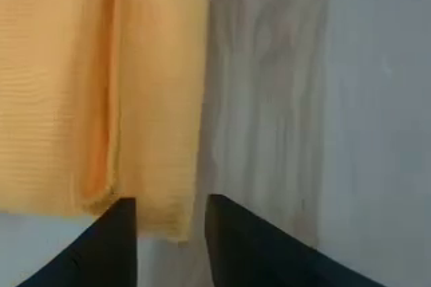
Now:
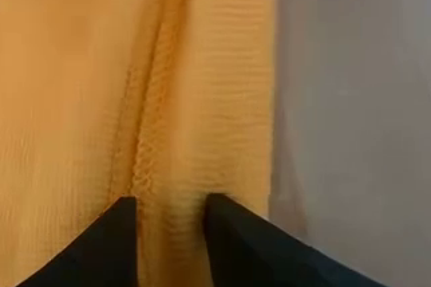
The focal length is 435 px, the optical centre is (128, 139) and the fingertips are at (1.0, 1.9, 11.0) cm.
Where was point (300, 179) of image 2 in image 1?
[324, 144]
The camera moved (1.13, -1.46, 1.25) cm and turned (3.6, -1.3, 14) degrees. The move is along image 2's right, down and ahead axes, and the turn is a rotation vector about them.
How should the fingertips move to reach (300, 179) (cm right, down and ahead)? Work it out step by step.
Same point in image 1: (324, 144)
Lens distortion: small
Without the rotation = (324, 144) rotated by (-3.6, 1.3, -14) degrees = (334, 122)
Parallax in y = 122 - 179 = -57 px
Pixels from centre = 122 - 139 = -17 px
Depth = (focal length · move down - pixels from centre · move ahead) / parallax = (435 · (-1.46) - (-17) · 1.25) / (-57) = (-635.1 - (-21.25)) / (-57) = -613.85 / (-57) = 10.8 cm
Right of the camera = (x - centre x) · depth / focal length = (300 - 128) · 10.8 / 435 = 4.3 cm
Down from the camera = (y - centre y) · depth / focal length = (179 - 139) · 10.8 / 435 = 1.0 cm
From the fingertips = (right, down, depth) - fingertips = (4.3, 1.0, 10.8) - (1.0, 1.9, 11.0) = (3.3, -0.9, -0.2) cm
Is that point where the fingertips would close? maybe
